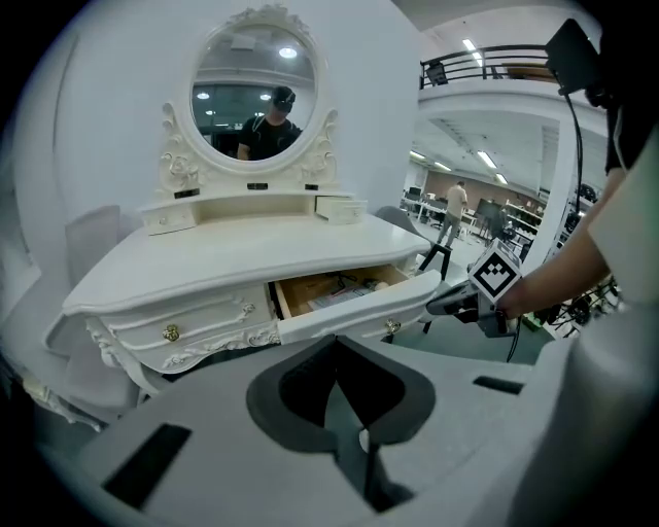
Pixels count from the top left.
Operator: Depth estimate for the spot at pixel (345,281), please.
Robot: Approximately 44.8 centimetres.
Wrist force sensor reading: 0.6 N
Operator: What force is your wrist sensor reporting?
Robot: 0.6 N
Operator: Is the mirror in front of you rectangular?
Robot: No, it's oval
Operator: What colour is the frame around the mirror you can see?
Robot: White
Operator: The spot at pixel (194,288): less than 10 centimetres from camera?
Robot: No.
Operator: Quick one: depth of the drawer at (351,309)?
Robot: Approximately 23.8 centimetres.
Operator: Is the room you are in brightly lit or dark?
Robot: Brightly lit
